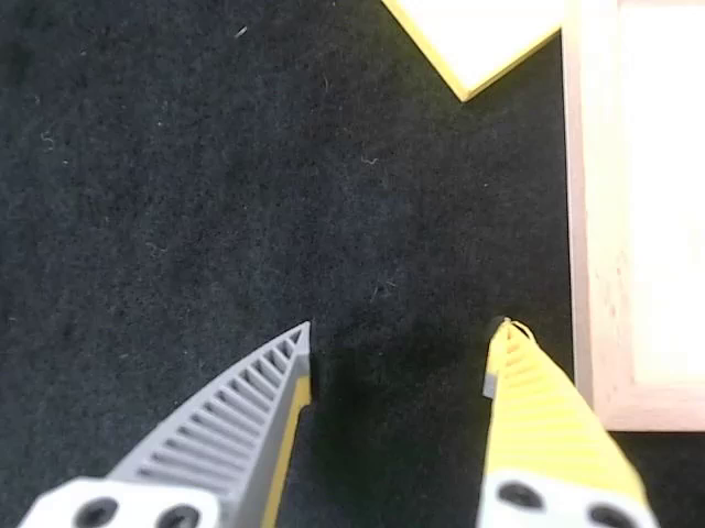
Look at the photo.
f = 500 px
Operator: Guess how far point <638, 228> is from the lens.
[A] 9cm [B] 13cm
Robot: B
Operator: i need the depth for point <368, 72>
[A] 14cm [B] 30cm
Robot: A
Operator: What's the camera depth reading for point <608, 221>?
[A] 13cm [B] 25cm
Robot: A
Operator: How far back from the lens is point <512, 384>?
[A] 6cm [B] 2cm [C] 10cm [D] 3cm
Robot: C
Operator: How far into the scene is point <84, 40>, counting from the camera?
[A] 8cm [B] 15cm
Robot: B
